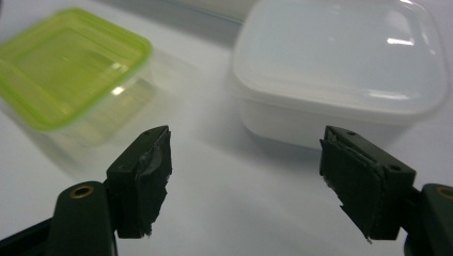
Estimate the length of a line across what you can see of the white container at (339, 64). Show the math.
Actual span ≈ 12.1 cm
Opposite edges: (231, 74), (446, 74)
Span in the image = 446 − 231 = 215 px
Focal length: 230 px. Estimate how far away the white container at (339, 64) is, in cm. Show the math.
Distance from the camera = focal length × actual span / span in the image = 230 × 12.1 / 215 = 12.9 cm
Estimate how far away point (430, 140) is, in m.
0.18
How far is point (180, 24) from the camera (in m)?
0.30
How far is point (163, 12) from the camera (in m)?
0.32
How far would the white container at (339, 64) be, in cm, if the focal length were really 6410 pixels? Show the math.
Distance from the camera = focal length × actual span / span in the image = 6410 × 12.1 / 215 = 360.7 cm
